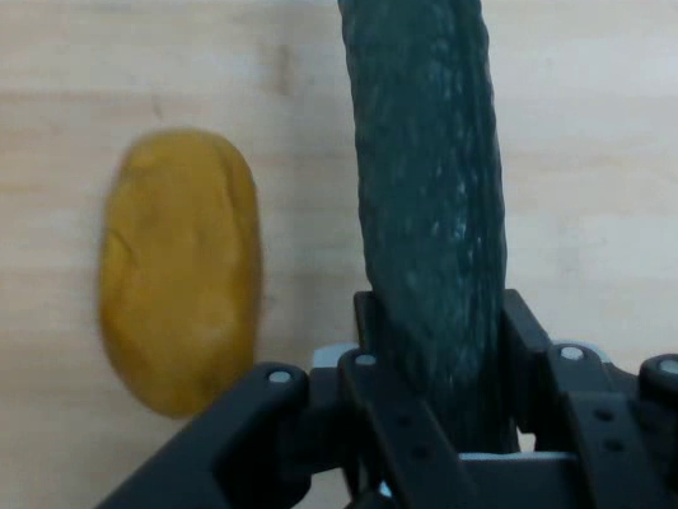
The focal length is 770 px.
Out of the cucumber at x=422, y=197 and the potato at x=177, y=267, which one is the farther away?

The potato.

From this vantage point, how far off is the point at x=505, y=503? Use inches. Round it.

4 inches.

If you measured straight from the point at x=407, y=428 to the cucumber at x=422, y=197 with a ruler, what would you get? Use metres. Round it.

0.06 metres.

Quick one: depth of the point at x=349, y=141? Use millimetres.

296 millimetres.

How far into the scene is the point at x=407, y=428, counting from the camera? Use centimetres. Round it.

12 centimetres.

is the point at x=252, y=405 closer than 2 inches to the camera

No.

